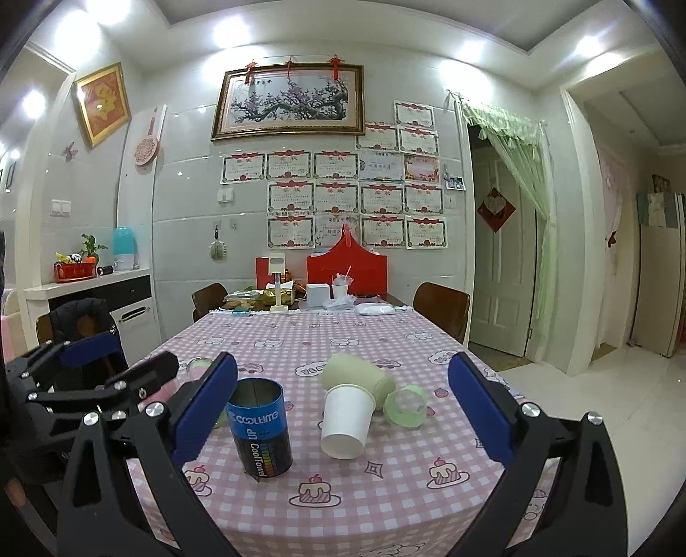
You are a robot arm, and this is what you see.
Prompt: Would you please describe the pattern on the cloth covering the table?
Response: It has a pink and white checked pattern with cake drawings on it.

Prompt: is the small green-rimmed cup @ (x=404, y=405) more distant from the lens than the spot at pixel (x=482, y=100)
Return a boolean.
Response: False

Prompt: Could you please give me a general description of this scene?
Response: A robot's dark arms with blue pads reach over a cloth-covered dining table holding several cups and a dark can. Behind it are brown chairs, a red item and a wall of certificates beneath a large framed picture. On the right, a pale green curtain hangs at a doorway.

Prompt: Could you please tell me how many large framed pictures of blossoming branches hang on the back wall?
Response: There is one large framed picture of blossoming branches on the back wall.

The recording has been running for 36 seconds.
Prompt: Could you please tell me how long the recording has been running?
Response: 36 seconds.

